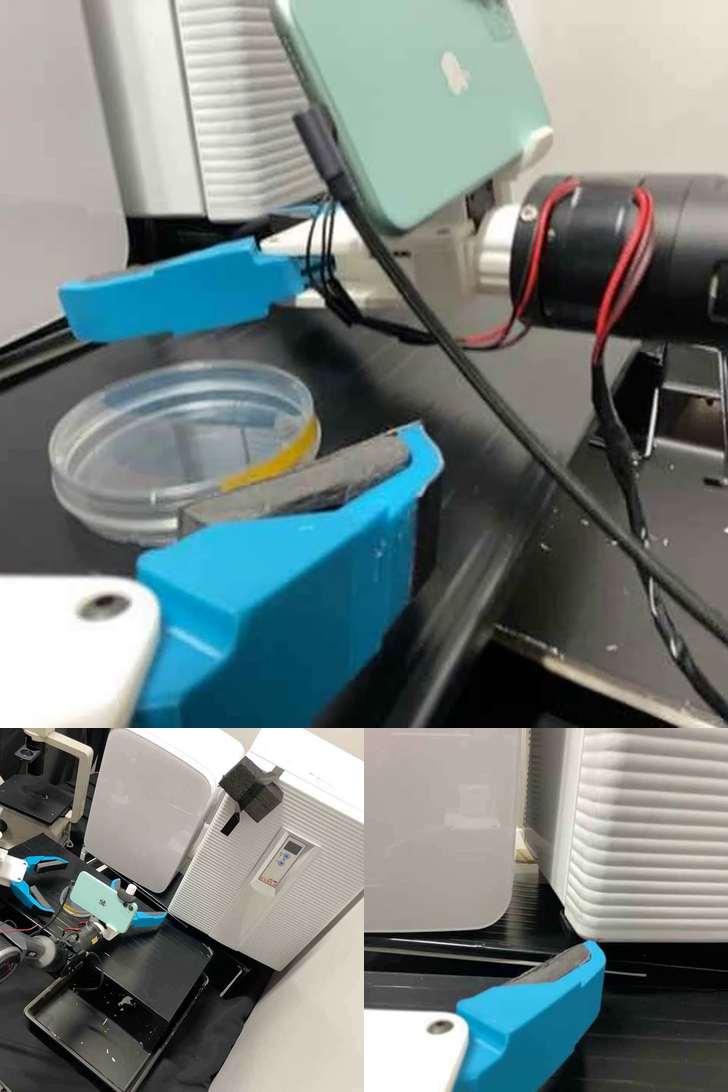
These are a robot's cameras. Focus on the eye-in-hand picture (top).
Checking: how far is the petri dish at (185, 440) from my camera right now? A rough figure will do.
About 24 centimetres
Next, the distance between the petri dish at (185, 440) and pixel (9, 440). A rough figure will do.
About 8 centimetres
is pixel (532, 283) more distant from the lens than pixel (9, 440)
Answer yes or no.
No
